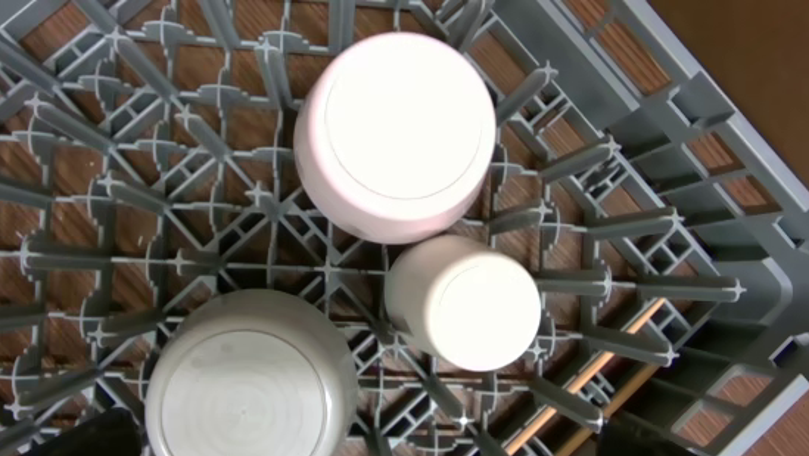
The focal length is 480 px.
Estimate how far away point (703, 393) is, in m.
0.288
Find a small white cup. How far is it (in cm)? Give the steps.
Position in the image: (461, 292)
Edge pixels: (439, 354), (487, 247)
Apparent span = sqrt((487 - 439)**2 + (354 - 247)**2) = 117 px
Real span ~ 5.5 cm
Depth = focal length * real span / apparent span = 480 * 5.5 / 117 = 22.6 cm
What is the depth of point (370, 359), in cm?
32.1
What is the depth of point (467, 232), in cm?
33.0
